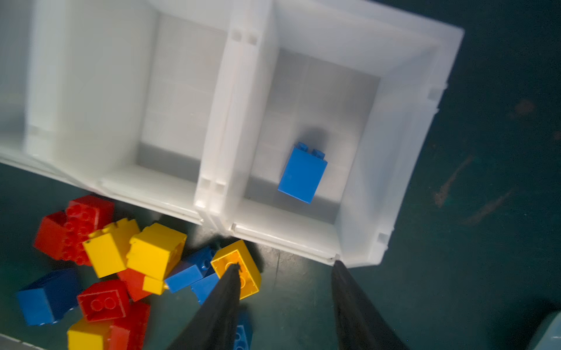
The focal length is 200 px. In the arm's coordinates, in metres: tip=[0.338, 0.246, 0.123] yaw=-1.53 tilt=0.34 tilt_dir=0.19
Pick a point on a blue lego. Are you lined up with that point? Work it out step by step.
Blue lego: at (304, 169)
Spot straight below the gripper: (284, 199)
Offset right in the image: about 0.019 m
Offset up in the image: about 0.035 m
Image right, in the arm's axes = (cos(yaw), sin(yaw)) = (cos(-1.53), sin(-1.53)) = (0.041, -0.999)
Image up, in the arm's axes = (-sin(yaw), cos(yaw)) = (0.999, 0.041)
Move = offset right * image right + offset up * image up = 0.019 * (0.041, -0.999) + 0.035 * (0.999, 0.041) = (0.036, -0.018) m
New position = tip + move = (0.338, 0.246) + (0.036, -0.018) = (0.374, 0.228) m
Distance to move = sqrt(0.036^2 + (-0.018)^2) = 0.040 m
Lined up (within 0.02 m)? 0.040 >= 0.02, so no
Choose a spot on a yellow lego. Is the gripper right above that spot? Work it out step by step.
Yellow lego: at (156, 246)
Spot straight below the gripper: (284, 199)
Offset right in the image: about -0.125 m
Offset up in the image: about -0.038 m
Image right, in the arm's axes = (cos(yaw), sin(yaw)) = (cos(-1.53), sin(-1.53)) = (0.041, -0.999)
Image up, in the arm's axes = (-sin(yaw), cos(yaw)) = (0.999, 0.041)
Move = offset right * image right + offset up * image up = -0.125 * (0.041, -0.999) + (-0.038) * (0.999, 0.041) = (-0.043, 0.123) m
New position = tip + move = (0.338, 0.246) + (-0.043, 0.123) = (0.295, 0.369) m
Distance to move = sqrt((-0.043)^2 + 0.123^2) = 0.130 m
Lined up (within 0.02 m)? 0.130 >= 0.02, so no
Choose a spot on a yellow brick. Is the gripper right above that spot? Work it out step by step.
Yellow brick: at (108, 246)
Spot straight below the gripper: (284, 199)
Offset right in the image: about -0.175 m
Offset up in the image: about -0.040 m
Image right, in the arm's axes = (cos(yaw), sin(yaw)) = (cos(-1.53), sin(-1.53)) = (0.041, -0.999)
Image up, in the arm's axes = (-sin(yaw), cos(yaw)) = (0.999, 0.041)
Move = offset right * image right + offset up * image up = -0.175 * (0.041, -0.999) + (-0.040) * (0.999, 0.041) = (-0.047, 0.173) m
New position = tip + move = (0.338, 0.246) + (-0.047, 0.173) = (0.291, 0.419) m
Distance to move = sqrt((-0.047)^2 + 0.173^2) = 0.179 m
Lined up (within 0.02 m)? 0.179 >= 0.02, so no
